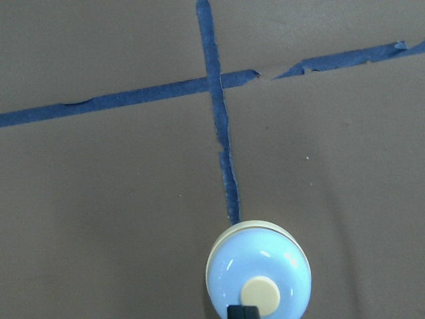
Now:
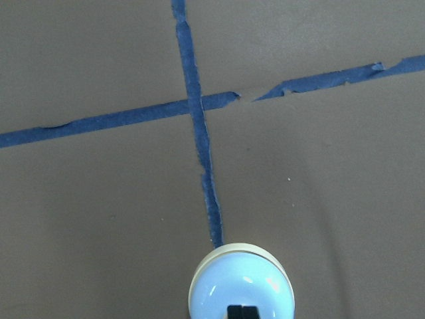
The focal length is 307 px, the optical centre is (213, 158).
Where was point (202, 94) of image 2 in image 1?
[221, 72]
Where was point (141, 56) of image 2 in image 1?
[161, 33]
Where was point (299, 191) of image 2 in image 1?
[318, 170]
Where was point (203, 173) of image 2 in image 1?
[221, 150]
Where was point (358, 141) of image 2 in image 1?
[379, 120]
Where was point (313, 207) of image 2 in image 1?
[331, 186]
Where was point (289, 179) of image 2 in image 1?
[307, 157]
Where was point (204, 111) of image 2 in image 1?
[224, 89]
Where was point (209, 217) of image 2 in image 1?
[227, 194]
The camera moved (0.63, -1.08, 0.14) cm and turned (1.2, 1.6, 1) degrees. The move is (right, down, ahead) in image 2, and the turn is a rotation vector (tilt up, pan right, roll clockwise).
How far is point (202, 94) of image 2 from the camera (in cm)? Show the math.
Match in image 1: (221, 72)
Lens distortion: small
Without the rotation = (221, 72) rotated by (-1.2, -1.6, -1) degrees = (211, 79)
Disparity in y = 79 - 94 = -15 px
Pixels from centre = 79 - 158 = -79 px
Depth = (focal length * move down - pixels from centre * move ahead) / disparity = (307 * (-1.08) - (-79) * 0.14) / (-15) = (-331.56 - (-11.06)) / (-15) = -320.5 / (-15) = 21.4 cm
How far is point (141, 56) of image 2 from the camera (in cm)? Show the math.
Match in image 1: (161, 33)
Lens distortion: small
Without the rotation = (161, 33) rotated by (-1.2, -1.6, -1) degrees = (150, 41)
Disparity in y = 41 - 56 = -15 px
Pixels from centre = 41 - 158 = -117 px
Depth = (focal length * move down - pixels from centre * move ahead) / disparity = (307 * (-1.08) - (-117) * 0.14) / (-15) = (-331.56 - (-16.38)) / (-15) = -315.18 / (-15) = 21.0 cm
